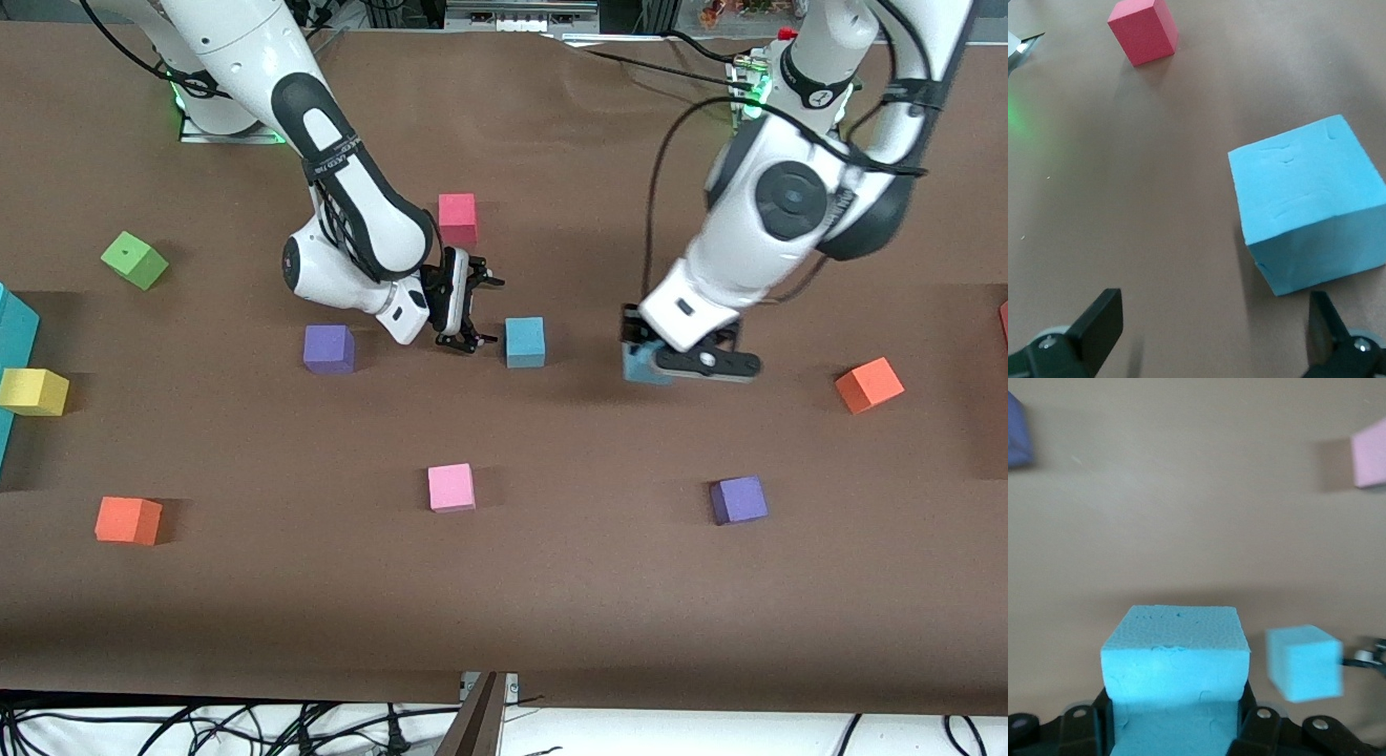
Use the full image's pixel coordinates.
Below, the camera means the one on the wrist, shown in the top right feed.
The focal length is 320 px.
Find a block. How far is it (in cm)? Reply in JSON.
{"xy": [1308, 201], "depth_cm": 13.9}
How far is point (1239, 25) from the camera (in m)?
0.402
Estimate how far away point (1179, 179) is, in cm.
25.5
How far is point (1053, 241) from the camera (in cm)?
25.0
